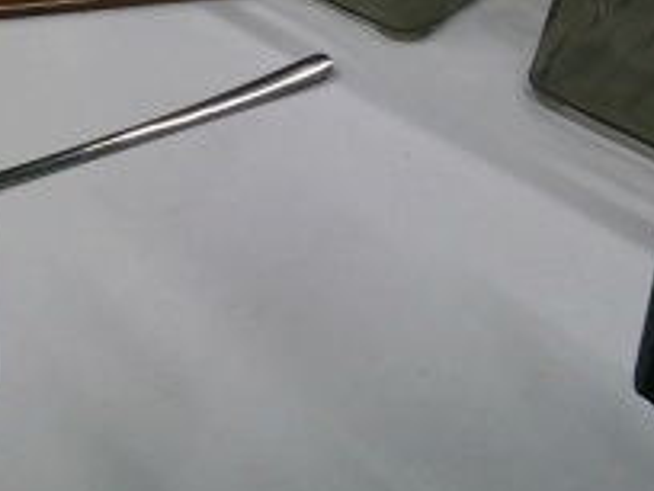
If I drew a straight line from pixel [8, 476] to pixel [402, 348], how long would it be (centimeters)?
~8.6 cm
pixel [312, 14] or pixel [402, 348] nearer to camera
pixel [402, 348]
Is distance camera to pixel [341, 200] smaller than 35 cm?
yes
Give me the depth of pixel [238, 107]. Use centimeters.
~20.7 cm
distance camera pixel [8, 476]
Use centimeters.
~13.5 cm
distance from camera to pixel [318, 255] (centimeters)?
~17.4 cm
